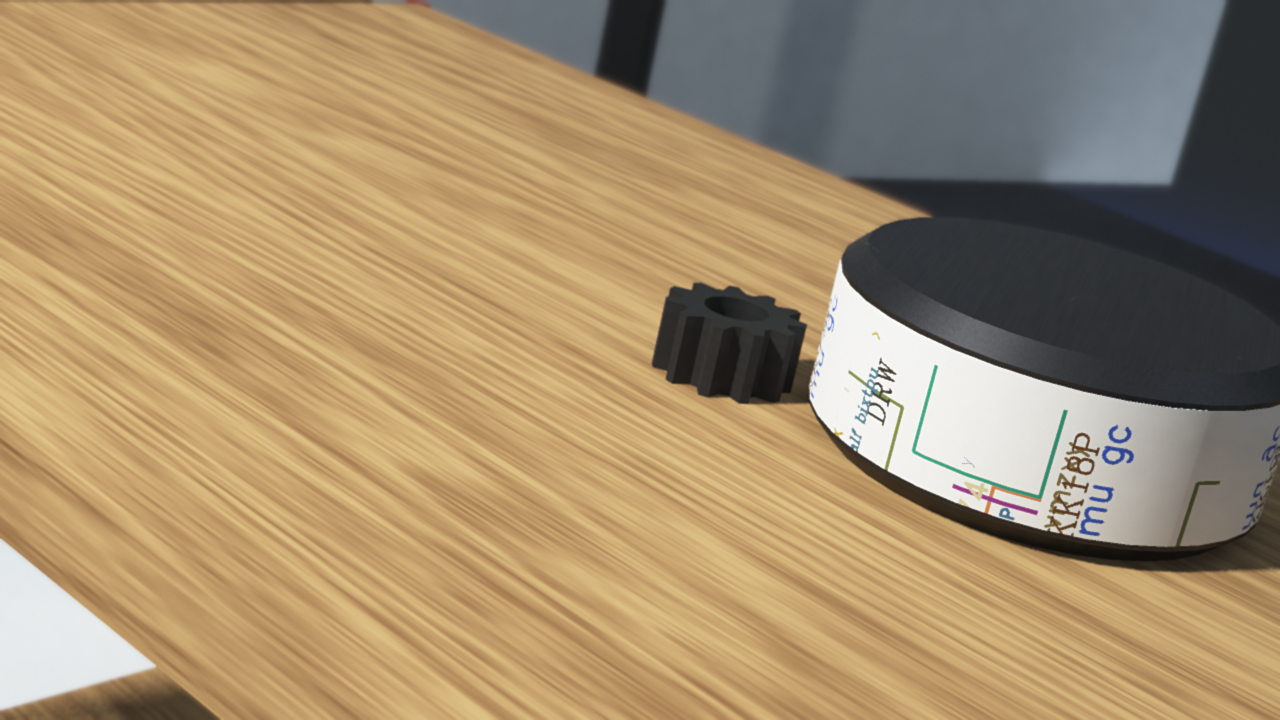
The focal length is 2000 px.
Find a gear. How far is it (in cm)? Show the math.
Pixel: (728, 343)
Opposite edges: (659, 328), (798, 359)
Size in the image = sqrt((798 - 659)**2 + (359 - 328)**2) = 142 px
Physical size ~ 2.7 cm
Depth = focal length * physical size / size in the image = 2000 * 2.7 / 142 = 38.0 cm
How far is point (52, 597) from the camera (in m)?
0.747
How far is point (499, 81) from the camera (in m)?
0.577
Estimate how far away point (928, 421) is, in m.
0.336
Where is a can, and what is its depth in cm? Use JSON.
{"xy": [1050, 388], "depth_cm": 32.5}
